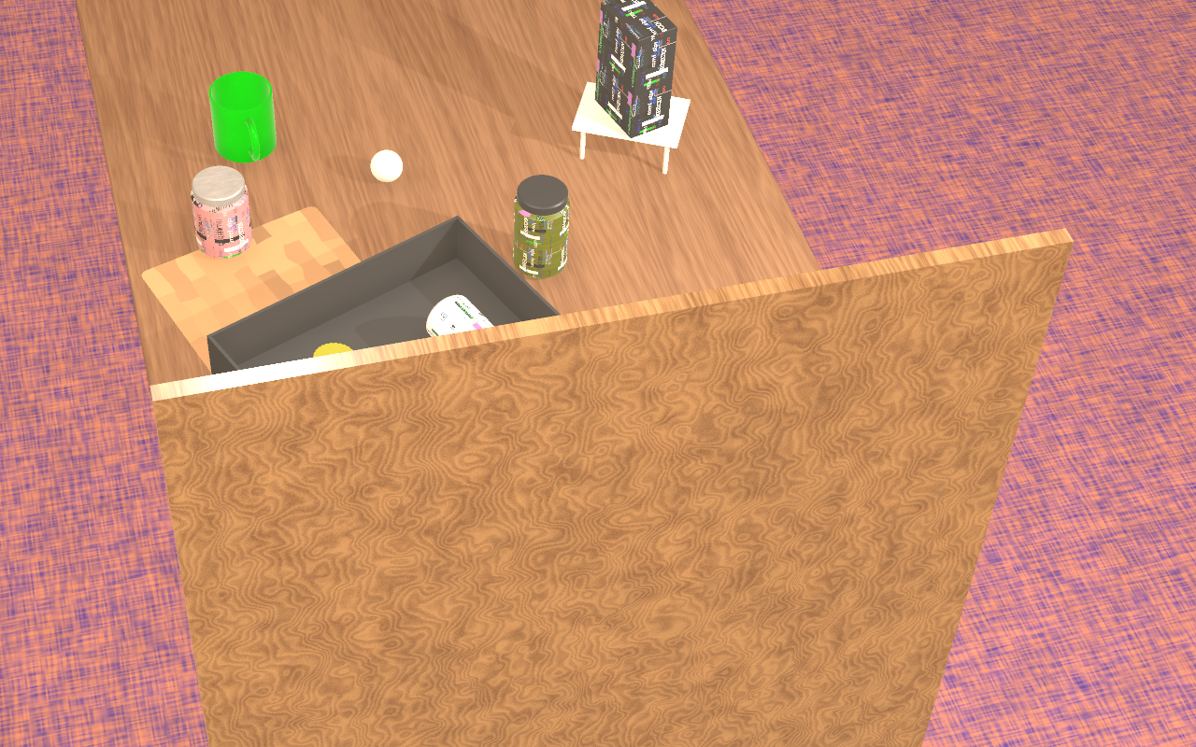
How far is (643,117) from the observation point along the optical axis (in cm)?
284.3

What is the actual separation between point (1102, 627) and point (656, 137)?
1272mm

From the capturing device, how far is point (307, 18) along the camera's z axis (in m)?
3.108

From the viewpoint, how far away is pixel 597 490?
7.087 ft

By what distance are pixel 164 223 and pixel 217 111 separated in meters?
0.173

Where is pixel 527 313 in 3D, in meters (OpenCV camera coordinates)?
(-0.091, -0.078, 2.669)

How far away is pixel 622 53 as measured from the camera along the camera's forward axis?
2.787m

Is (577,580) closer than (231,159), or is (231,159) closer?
(577,580)

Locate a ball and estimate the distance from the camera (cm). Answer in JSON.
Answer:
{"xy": [386, 165], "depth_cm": 283.5}

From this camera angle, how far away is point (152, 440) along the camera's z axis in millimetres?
3700

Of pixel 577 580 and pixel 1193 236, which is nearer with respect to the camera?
pixel 577 580

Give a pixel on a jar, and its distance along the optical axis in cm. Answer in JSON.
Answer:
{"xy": [220, 212], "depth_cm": 268.1}

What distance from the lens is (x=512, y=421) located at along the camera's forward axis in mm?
2040

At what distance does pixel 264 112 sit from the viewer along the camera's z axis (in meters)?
2.837

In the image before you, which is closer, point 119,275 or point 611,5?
point 611,5

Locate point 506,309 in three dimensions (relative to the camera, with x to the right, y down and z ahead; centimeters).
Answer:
(-11.9, -8.4, 270.6)

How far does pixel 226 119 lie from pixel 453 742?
940mm

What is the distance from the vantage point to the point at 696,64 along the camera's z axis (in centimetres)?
307.8

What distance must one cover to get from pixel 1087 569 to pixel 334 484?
1.942 metres
